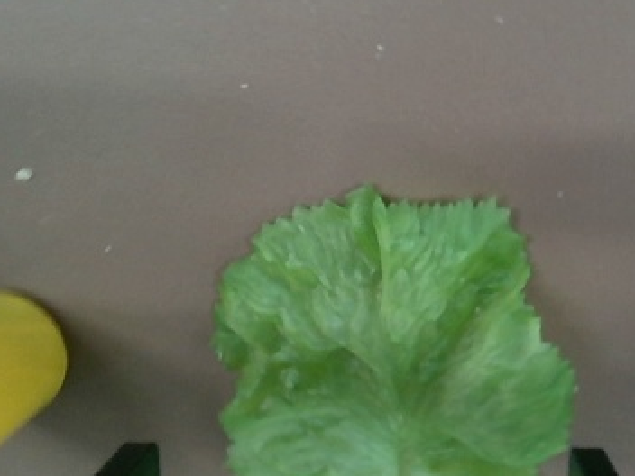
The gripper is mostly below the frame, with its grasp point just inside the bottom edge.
| the crinkled green lettuce leaf along-axis offset from the jaw tips | 0.062 m |
